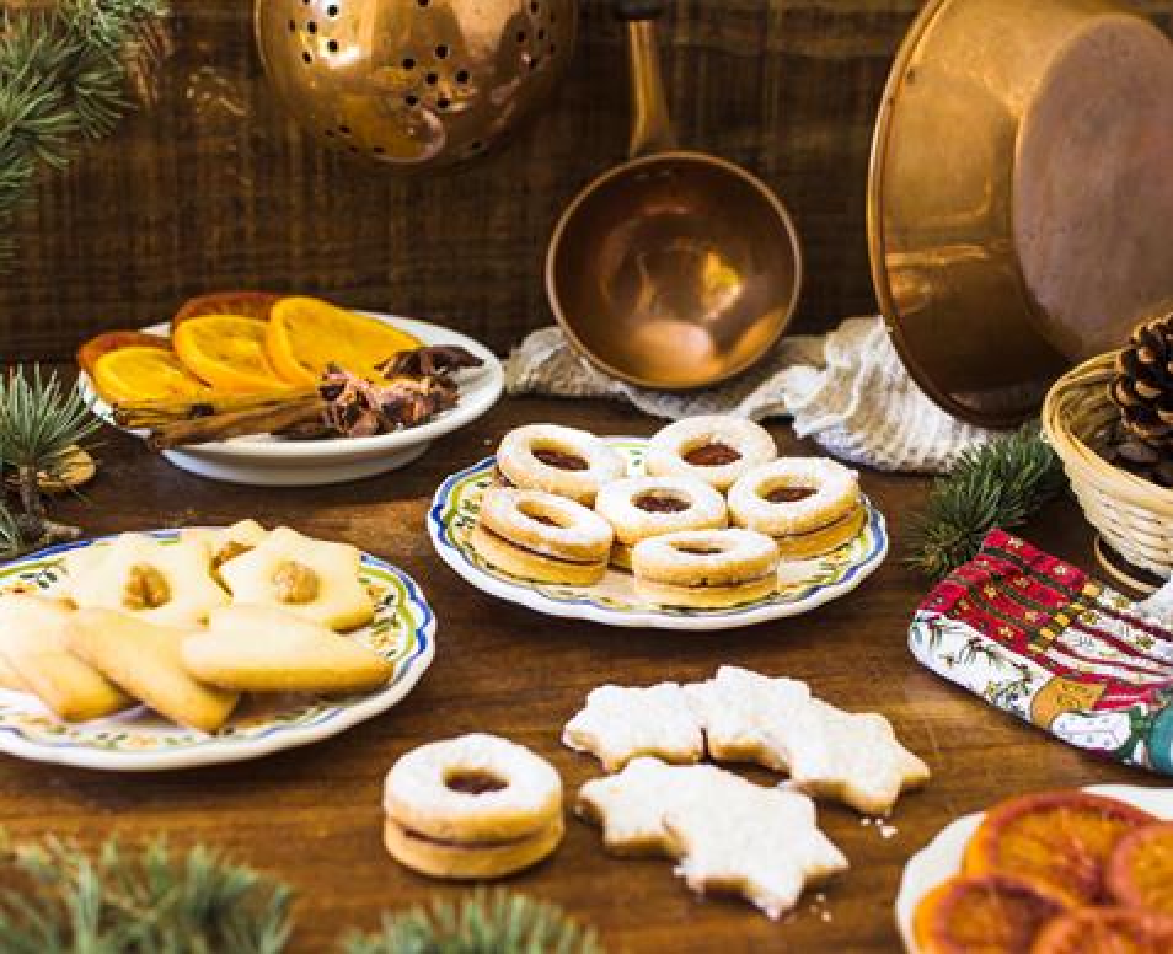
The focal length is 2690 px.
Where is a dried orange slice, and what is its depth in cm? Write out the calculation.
Location: (1053, 839)
Opposite edges: (967, 849), (1154, 819)
Size in pixels = sqrt((1154 - 967)^2 + (849 - 819)^2) = 189 px
True size: about 6.7 cm
Distance = focal length * true size / size in pixels = 2690 * 6.7 / 189 = 95.4 cm
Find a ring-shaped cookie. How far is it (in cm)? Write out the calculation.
Location: (473, 790)
Opposite edges: (384, 790), (561, 792)
Size in pixels = sqrt((561 - 384)^2 + (792 - 790)^2) = 177 px
True size: about 6.4 cm
Distance = focal length * true size / size in pixels = 2690 * 6.4 / 177 = 97.3 cm
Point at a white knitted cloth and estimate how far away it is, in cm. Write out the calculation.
Location: (795, 387)
Opposite edges: (510, 362), (992, 436)
Size in pixels = sqrt((992 - 510)^2 + (436 - 362)^2) = 488 px
True size: about 24.9 cm
Distance = focal length * true size / size in pixels = 2690 * 24.9 / 488 = 137.3 cm
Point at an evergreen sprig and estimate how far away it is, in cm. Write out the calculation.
Location: (984, 500)
Opposite edges: (908, 561), (1048, 446)
Size in pixels = sqrt((1048 - 908)^2 + (561 - 446)^2) = 181 px
True size: about 8.4 cm
Distance = focal length * true size / size in pixels = 2690 * 8.4 / 181 = 124.8 cm
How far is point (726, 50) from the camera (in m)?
1.468
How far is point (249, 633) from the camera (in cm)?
102.3
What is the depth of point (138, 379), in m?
1.286
